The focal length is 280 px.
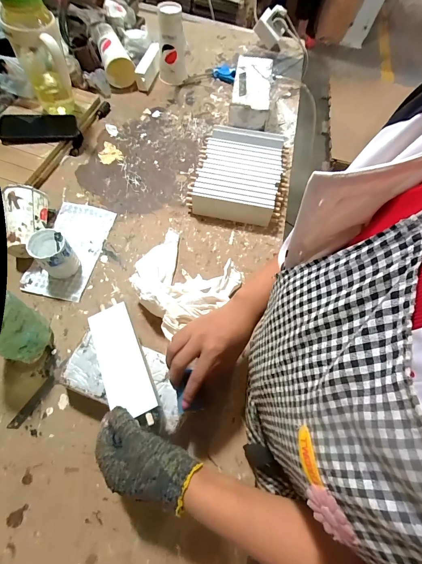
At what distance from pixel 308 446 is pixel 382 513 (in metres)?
0.063

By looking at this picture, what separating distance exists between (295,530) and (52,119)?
0.965m

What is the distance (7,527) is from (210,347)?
15.54 inches

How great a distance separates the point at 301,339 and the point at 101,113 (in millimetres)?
890

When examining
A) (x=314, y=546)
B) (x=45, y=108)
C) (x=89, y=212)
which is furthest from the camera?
(x=45, y=108)

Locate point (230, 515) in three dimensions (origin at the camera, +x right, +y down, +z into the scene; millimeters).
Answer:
(21, 251, 303)

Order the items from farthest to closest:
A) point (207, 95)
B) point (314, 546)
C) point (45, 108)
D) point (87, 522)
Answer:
1. point (207, 95)
2. point (45, 108)
3. point (87, 522)
4. point (314, 546)

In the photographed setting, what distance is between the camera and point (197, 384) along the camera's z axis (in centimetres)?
36.4

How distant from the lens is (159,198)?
27.39 inches

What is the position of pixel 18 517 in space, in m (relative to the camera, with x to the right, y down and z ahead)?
(-0.280, 0.341, 0.408)

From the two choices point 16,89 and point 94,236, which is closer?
point 94,236

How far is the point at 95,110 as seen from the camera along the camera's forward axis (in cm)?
81.9

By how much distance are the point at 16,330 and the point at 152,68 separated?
936 millimetres

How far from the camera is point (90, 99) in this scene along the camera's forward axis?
0.815 m

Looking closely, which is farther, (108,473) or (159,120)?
(159,120)

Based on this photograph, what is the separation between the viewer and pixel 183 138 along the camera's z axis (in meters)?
0.794

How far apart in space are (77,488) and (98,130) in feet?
2.764

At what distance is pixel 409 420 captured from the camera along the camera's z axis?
0.155m

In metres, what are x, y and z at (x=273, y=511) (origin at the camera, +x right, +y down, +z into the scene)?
(0.069, 0.253, 0.311)

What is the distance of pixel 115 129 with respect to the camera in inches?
31.90

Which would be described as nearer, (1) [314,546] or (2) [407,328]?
(2) [407,328]

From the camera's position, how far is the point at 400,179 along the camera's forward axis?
0.673 feet

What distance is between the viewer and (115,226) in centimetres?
63.9
